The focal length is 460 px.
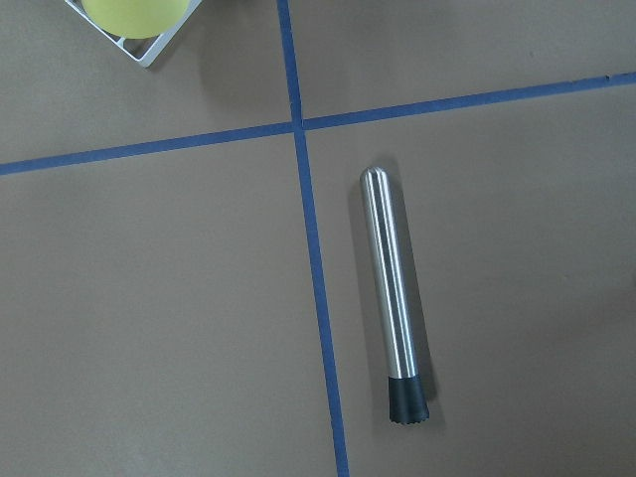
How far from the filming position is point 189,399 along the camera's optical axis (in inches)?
15.83

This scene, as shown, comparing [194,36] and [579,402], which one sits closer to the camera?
[579,402]

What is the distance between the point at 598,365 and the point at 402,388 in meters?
0.166

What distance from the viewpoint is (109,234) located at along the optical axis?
411 millimetres

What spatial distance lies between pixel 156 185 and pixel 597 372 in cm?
40.8

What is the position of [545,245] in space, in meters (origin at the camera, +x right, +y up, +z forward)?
(0.190, -0.004, 0.387)

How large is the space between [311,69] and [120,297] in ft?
0.859

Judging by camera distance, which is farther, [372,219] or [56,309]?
[56,309]

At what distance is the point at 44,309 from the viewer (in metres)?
0.412

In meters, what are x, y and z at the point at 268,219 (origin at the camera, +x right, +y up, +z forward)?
(-0.043, 0.019, 0.402)

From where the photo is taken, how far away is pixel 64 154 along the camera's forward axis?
41.5cm

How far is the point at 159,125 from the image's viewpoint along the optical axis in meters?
0.410

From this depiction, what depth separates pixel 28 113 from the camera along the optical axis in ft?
1.372

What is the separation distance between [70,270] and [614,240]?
1.541 feet

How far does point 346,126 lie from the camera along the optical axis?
40.0 cm

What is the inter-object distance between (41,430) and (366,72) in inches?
16.83

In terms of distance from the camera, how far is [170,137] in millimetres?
409

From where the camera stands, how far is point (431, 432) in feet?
1.275

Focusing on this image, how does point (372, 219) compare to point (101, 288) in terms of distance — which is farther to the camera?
point (101, 288)

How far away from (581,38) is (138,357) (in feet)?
1.541

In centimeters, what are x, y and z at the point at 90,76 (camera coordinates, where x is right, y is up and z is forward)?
(-20.5, 14.9, 41.6)
